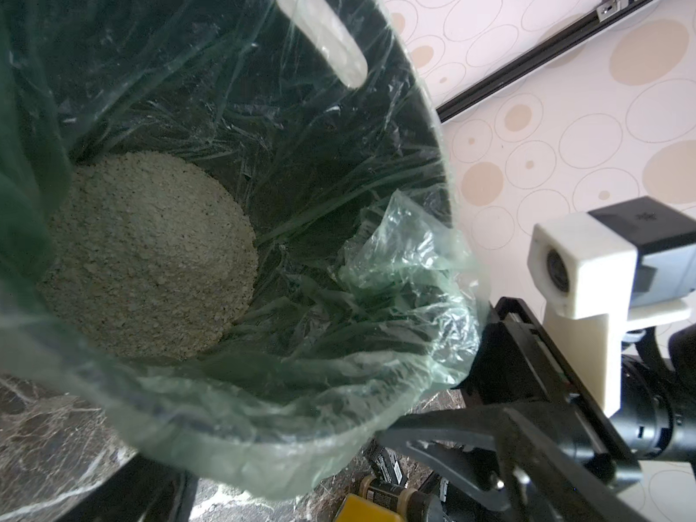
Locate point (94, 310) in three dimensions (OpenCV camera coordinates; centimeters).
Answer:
(-18.2, 3.3, 21.0)

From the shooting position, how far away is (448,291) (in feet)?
0.445

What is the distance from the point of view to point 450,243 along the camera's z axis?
14.1 centimetres

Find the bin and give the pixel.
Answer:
(282,426)

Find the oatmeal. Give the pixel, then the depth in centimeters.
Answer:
(147, 258), 23.2 centimeters

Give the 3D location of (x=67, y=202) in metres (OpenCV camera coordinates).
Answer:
(-0.198, -0.038, 0.206)

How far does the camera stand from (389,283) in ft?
0.480

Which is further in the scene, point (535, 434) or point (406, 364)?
point (406, 364)

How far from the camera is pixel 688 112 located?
52.9 cm

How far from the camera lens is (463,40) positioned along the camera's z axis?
0.603 m

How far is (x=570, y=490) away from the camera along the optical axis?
63 millimetres

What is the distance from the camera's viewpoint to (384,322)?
0.475 feet

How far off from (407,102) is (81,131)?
0.608 ft

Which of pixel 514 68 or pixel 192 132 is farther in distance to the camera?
pixel 514 68

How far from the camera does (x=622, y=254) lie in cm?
10.2

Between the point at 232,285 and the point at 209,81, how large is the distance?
0.162m

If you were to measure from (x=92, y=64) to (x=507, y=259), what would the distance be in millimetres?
801

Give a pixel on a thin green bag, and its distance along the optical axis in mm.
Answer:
(409,281), 142 mm

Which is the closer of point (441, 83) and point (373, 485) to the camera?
point (373, 485)

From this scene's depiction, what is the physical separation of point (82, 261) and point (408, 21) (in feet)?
1.988
